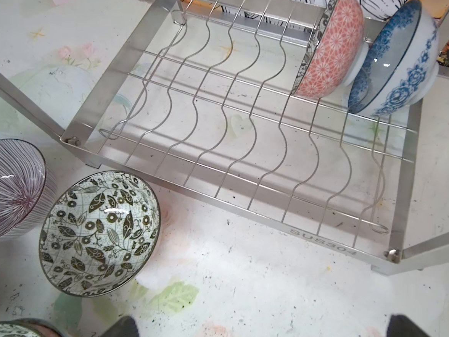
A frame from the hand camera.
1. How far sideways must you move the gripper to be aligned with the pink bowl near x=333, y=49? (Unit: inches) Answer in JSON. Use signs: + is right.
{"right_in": 2.9}
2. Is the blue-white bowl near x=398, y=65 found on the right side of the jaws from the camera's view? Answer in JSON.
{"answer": true}
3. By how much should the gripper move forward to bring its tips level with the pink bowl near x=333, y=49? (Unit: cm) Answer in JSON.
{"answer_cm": 22.0}
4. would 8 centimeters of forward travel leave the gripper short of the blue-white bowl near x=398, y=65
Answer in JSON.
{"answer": true}
